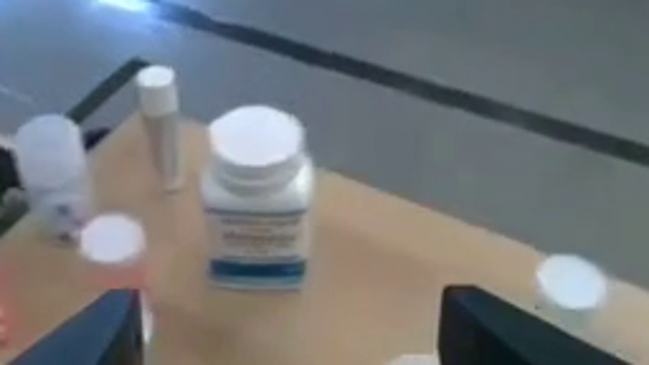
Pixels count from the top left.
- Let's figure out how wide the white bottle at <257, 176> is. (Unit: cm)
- Approx. 4.6cm.
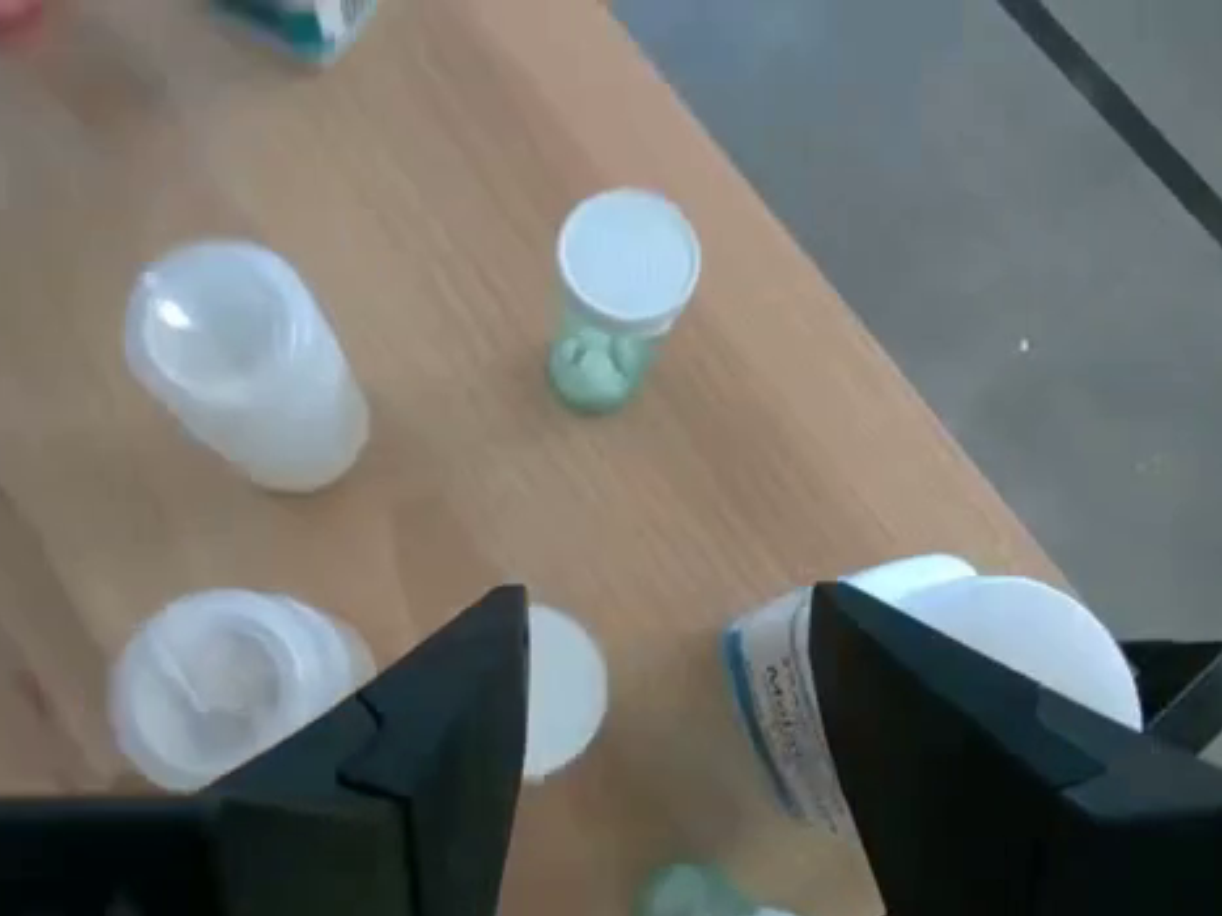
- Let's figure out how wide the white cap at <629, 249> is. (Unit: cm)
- Approx. 2.6cm.
